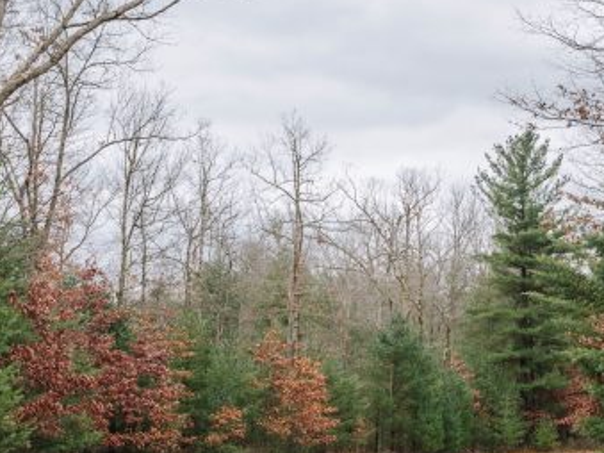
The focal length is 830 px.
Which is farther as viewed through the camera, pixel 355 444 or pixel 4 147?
pixel 355 444

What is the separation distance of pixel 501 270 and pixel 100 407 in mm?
25159

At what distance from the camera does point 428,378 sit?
39.4 m

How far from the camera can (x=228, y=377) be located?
32805 mm

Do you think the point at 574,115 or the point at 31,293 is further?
the point at 31,293

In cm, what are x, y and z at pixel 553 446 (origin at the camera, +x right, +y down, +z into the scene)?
(1251, 1096, 4098)

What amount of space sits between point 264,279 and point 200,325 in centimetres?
1543

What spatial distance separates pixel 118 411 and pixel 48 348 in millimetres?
9259

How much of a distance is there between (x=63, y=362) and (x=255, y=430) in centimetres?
1539

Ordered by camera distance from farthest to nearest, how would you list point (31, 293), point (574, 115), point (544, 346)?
1. point (544, 346)
2. point (31, 293)
3. point (574, 115)

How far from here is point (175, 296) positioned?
1990 inches

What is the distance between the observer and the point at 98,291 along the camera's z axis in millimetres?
26596

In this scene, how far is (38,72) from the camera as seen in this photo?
17710mm

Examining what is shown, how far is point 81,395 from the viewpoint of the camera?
78.2 feet

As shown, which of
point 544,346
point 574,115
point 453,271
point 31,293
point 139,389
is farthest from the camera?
point 453,271

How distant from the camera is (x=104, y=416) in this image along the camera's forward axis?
27.7 metres

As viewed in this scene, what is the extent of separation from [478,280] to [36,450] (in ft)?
99.2

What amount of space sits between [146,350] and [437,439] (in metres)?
16.9

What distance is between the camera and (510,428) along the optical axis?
40700 mm

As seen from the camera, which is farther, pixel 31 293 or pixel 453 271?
pixel 453 271

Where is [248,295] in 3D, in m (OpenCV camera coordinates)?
(-3.22, 4.17, 50.41)

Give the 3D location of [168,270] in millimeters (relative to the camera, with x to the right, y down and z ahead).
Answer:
(-7445, 2454, 46620)

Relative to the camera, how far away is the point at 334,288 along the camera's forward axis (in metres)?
55.8
